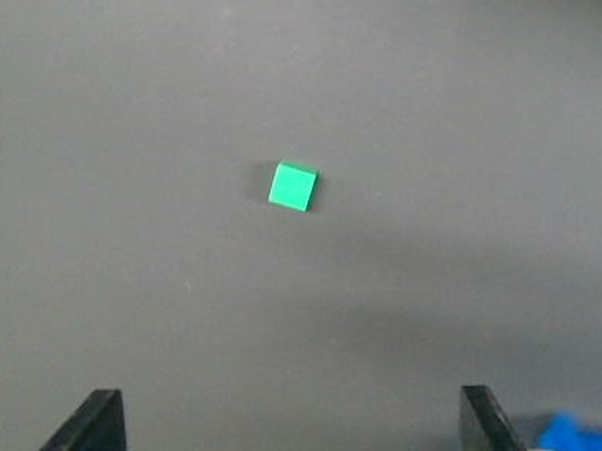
(1) I'm trying to aim at the green cube at (292, 188) — tell me the sideways and up/down shift. Reply in plain English.
Solution: Slide 3 cm left and 5 cm up.
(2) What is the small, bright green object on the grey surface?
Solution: It is a small cube or block.
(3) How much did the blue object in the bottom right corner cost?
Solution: The photo can't show what the blue object cost, so I can't tell.
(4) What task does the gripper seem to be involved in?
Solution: It seems to be positioned above a surface to pick up or move a small block.
